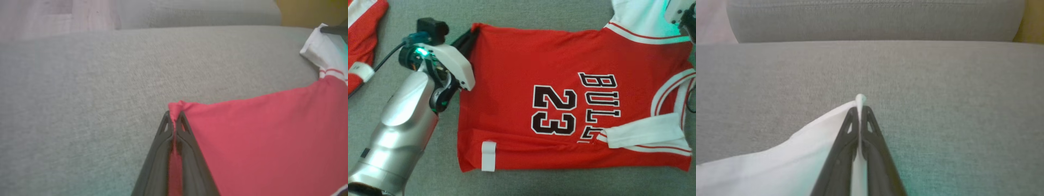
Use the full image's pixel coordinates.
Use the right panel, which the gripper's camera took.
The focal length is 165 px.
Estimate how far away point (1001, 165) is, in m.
0.113
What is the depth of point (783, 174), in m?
0.115
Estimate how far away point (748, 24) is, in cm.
28.9
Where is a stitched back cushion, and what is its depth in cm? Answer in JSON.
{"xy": [874, 4], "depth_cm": 24.8}
